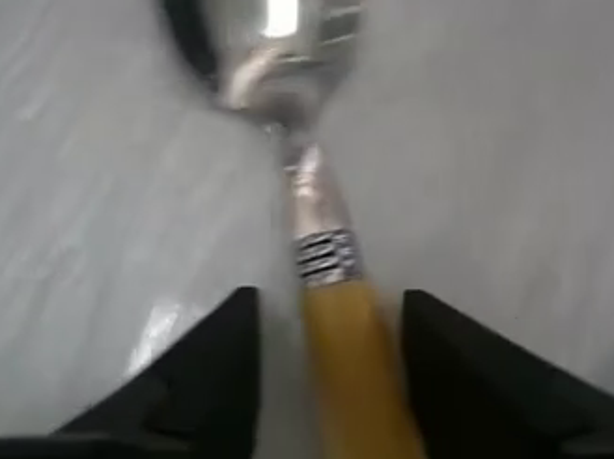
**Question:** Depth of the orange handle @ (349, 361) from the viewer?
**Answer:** Approximately 9.5 cm.

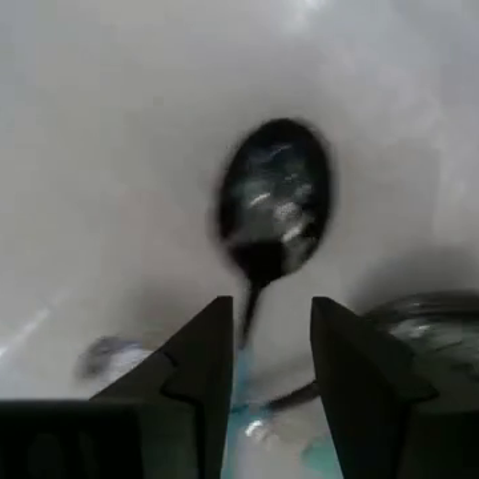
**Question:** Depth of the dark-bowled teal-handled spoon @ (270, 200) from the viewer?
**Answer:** Approximately 12.0 cm.

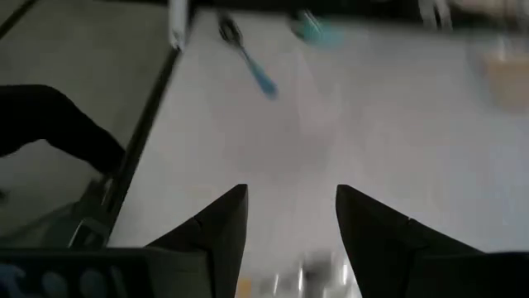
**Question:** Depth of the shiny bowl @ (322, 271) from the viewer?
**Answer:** Approximately 25.6 cm.

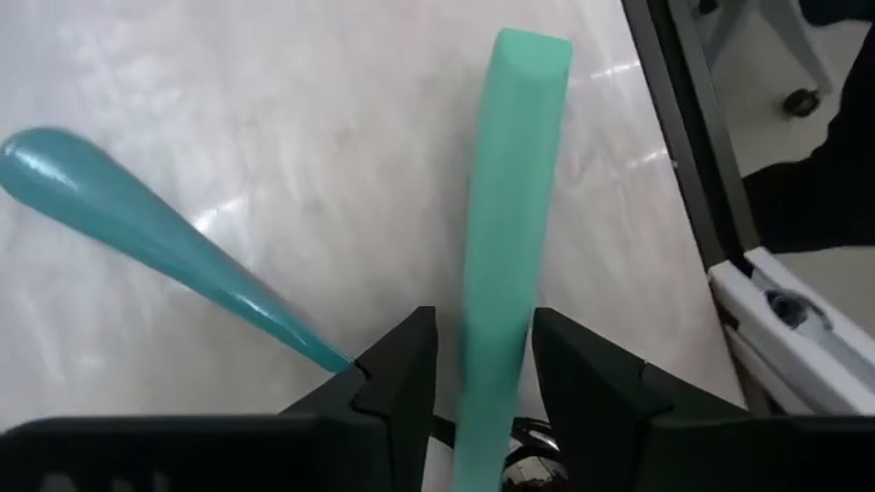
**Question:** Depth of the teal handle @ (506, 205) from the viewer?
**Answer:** Approximately 9.3 cm.

